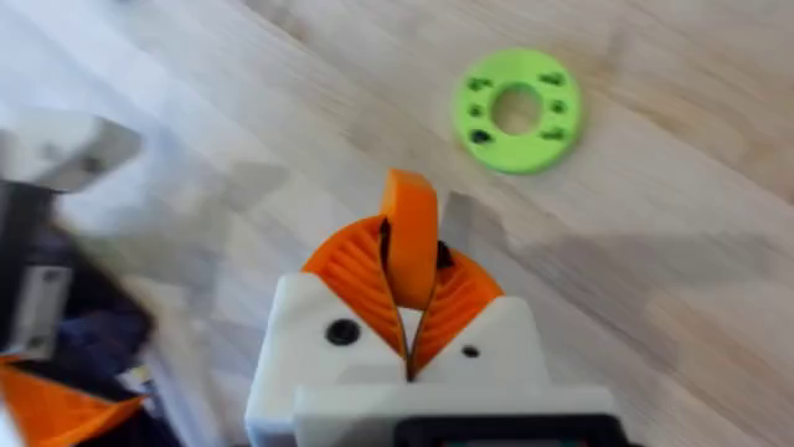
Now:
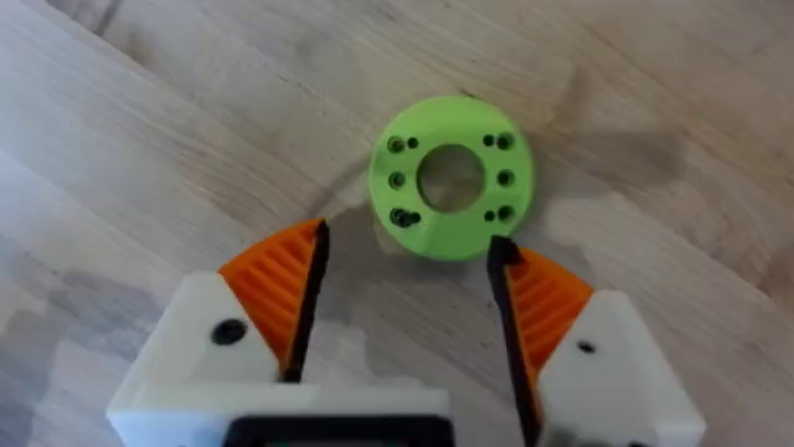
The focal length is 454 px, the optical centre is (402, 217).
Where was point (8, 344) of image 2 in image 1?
[196, 236]
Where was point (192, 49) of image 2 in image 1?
[337, 31]
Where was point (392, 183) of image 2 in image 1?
[472, 112]
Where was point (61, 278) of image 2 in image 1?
[235, 190]
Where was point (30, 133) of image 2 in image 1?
[228, 91]
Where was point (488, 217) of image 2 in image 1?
[545, 138]
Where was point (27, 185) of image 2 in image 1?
[222, 126]
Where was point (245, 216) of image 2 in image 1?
[363, 145]
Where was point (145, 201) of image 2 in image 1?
[296, 135]
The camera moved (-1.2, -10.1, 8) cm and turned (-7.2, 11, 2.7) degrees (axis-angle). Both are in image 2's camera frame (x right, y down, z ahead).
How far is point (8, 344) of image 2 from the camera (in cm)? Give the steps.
In image 1: (196, 236)
Lens distortion: small
Without the rotation = (196, 236) rotated by (7.2, -11, -2.7) degrees = (79, 191)
Shift in y = 191 - 344 = -153 px
Pixels from centre = 191 - 217 = -26 px
Depth = (focal length * move down - pixels from centre * move ahead) / shift = (454 * (-10.1) - (-26) * 8) / (-153) = (-4585.4 - (-208)) / (-153) = -4377.4 / (-153) = 28.6 cm
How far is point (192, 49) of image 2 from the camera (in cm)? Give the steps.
In image 1: (337, 31)
Lens distortion: small
Without the rotation = (337, 31) rotated by (7.2, -11, -2.7) degrees = (225, -46)
Shift in y = -46 - 49 = -95 px
Pixels from centre = -46 - 217 = -263 px
Depth = (focal length * move down - pixels from centre * move ahead) / shift = (454 * (-10.1) - (-263) * 8) / (-95) = (-4585.4 - (-2104)) / (-95) = -2481.4 / (-95) = 26.1 cm
